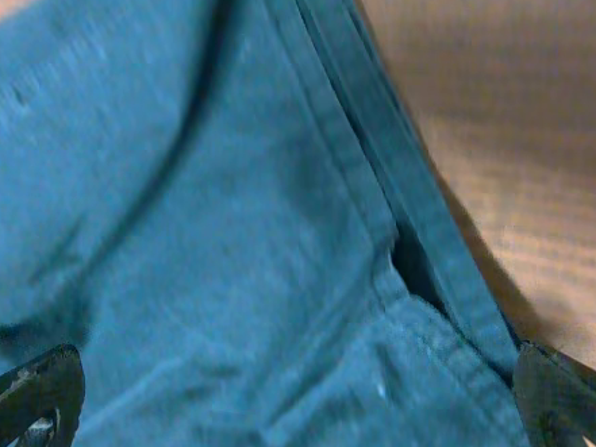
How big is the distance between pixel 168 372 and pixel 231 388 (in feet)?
0.103

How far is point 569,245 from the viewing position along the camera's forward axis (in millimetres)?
152

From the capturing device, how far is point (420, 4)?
15.9cm

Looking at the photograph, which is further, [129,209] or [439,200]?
[129,209]

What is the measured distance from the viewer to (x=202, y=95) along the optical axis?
0.185 meters

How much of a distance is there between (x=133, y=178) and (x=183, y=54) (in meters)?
0.059

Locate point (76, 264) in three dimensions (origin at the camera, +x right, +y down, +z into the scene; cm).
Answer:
(-10.6, 1.9, 20.8)

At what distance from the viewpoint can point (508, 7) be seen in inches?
5.97

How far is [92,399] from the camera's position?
211 millimetres

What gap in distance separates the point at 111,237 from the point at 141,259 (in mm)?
19

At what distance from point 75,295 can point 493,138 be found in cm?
19.6

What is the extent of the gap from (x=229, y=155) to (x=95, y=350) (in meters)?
0.114

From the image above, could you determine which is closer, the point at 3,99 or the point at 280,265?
the point at 280,265

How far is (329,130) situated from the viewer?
0.564 feet

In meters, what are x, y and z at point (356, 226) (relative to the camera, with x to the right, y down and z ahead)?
(0.023, 0.001, 0.171)

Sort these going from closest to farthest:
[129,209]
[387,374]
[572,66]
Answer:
[572,66] → [387,374] → [129,209]

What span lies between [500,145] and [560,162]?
0.066 feet

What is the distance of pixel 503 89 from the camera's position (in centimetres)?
15.4

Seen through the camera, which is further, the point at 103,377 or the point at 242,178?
the point at 103,377

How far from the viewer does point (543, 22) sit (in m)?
0.149

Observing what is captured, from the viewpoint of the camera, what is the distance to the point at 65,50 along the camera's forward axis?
7.96 inches

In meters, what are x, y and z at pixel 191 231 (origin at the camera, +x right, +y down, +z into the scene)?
(-0.046, 0.003, 0.190)

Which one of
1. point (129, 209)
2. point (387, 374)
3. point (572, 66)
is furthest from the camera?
point (129, 209)
